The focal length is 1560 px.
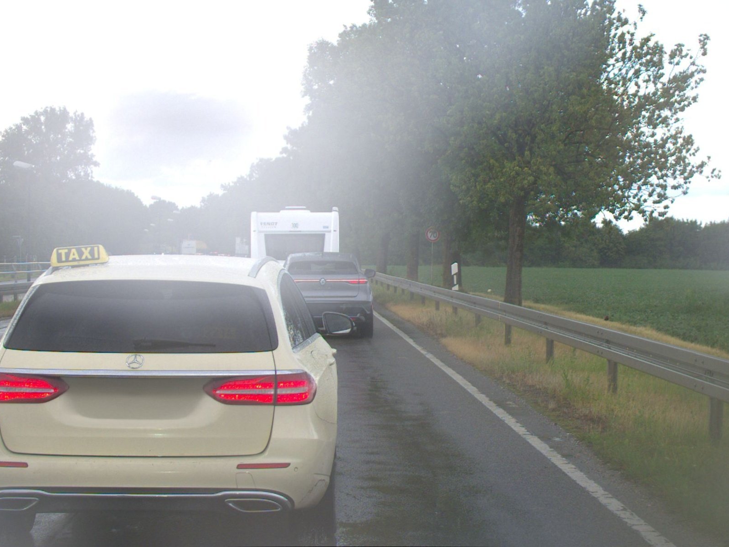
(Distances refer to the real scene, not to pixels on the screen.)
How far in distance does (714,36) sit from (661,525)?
123ft

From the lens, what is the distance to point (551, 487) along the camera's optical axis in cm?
1025

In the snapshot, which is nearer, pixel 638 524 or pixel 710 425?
pixel 638 524

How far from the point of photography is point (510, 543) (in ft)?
26.9

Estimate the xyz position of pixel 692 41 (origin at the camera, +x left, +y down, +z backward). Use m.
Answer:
(-9.32, -6.54, -44.39)

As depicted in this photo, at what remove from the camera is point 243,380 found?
702 centimetres

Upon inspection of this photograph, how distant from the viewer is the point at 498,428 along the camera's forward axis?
13.4 metres

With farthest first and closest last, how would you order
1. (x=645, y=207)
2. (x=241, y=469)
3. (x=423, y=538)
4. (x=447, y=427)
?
(x=645, y=207)
(x=447, y=427)
(x=423, y=538)
(x=241, y=469)

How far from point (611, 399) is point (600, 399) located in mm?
101

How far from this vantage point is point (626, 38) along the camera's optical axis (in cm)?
4425

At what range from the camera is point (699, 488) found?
31.3 ft

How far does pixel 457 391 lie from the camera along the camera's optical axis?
16.8 meters

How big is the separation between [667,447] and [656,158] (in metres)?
35.2

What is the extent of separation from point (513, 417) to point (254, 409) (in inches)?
294

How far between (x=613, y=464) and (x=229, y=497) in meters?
4.86

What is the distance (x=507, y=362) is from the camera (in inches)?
790

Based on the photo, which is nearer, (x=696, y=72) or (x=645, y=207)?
(x=645, y=207)

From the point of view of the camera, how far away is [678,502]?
9210 mm

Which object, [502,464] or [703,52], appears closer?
[502,464]

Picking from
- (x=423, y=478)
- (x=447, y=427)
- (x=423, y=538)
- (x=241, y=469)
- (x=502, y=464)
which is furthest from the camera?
(x=447, y=427)

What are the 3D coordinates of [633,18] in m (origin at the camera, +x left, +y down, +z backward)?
(-7.61, -7.18, -44.31)

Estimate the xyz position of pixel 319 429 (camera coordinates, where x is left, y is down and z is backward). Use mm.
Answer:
(206, 706, -7134)

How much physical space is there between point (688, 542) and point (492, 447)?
397 cm
